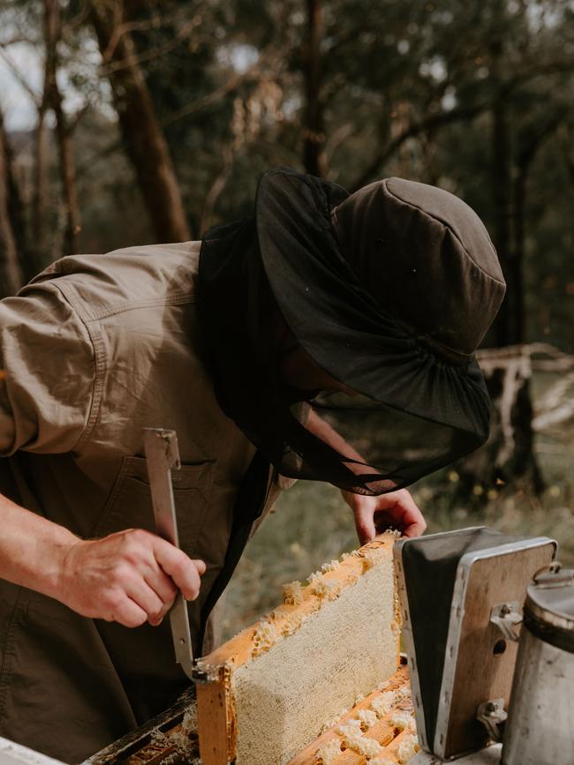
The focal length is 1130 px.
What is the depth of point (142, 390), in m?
1.32
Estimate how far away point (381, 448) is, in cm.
139.5
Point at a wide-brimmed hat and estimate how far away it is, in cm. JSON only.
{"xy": [372, 324], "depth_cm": 127.3}
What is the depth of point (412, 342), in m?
1.28
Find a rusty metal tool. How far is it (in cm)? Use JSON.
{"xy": [169, 527], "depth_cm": 121.1}
